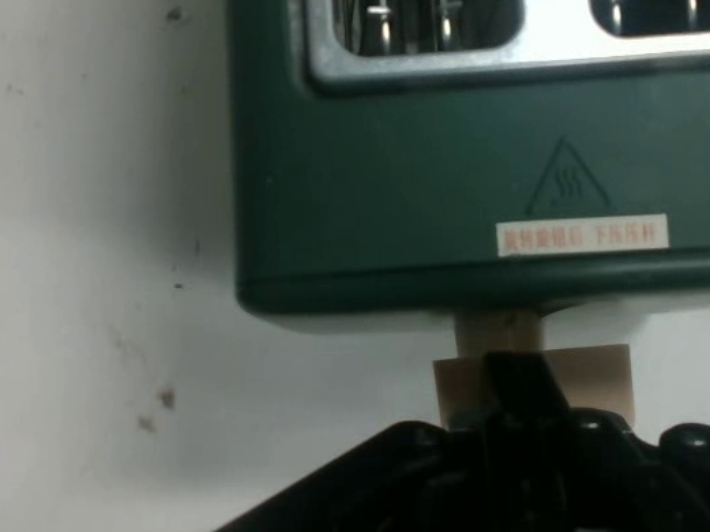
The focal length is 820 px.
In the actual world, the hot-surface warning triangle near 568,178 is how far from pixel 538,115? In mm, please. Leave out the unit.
13
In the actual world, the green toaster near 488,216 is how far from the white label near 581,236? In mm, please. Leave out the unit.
18
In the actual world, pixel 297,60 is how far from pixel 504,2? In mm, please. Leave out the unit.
43
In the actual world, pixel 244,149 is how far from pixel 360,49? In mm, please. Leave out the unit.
33
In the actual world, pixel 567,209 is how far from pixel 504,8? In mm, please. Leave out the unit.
42
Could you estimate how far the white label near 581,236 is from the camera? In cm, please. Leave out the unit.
15.4
